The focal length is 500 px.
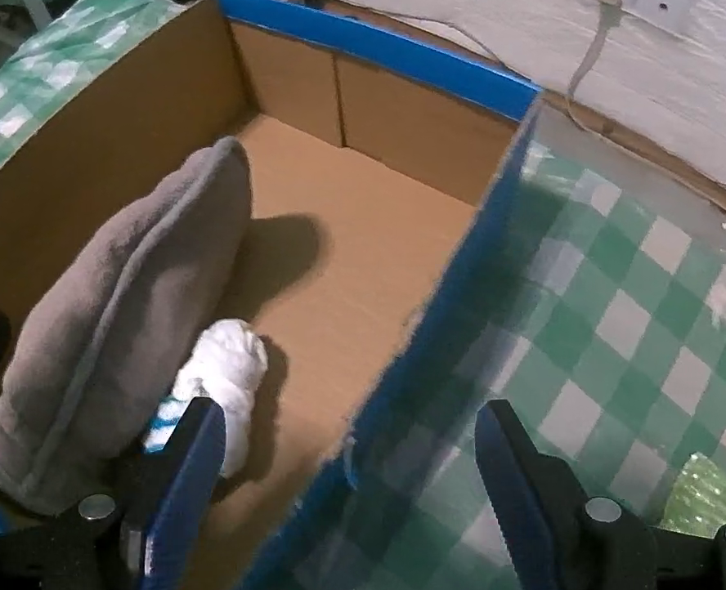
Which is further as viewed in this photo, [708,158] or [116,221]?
[708,158]

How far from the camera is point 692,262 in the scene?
11.17 inches

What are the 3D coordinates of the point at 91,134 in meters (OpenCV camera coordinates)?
(-0.162, -0.096, 0.259)

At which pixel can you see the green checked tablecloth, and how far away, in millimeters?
(616, 327), 274 millimeters

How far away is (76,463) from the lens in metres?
0.207

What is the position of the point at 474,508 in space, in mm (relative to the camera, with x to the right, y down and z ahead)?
(56, 107, 233)

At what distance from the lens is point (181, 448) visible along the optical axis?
0.093 m

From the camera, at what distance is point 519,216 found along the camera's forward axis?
309 millimetres

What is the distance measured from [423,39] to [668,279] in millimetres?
810

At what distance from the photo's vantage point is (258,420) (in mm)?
267

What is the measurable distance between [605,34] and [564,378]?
0.681 meters

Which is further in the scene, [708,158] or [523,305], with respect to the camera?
[708,158]

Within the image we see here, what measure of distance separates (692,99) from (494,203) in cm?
71.0

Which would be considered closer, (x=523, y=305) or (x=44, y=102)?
(x=523, y=305)

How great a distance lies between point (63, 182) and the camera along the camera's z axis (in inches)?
10.16

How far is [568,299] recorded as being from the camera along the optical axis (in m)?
0.275

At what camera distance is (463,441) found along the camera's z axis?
0.242m

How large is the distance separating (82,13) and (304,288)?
16.42 inches
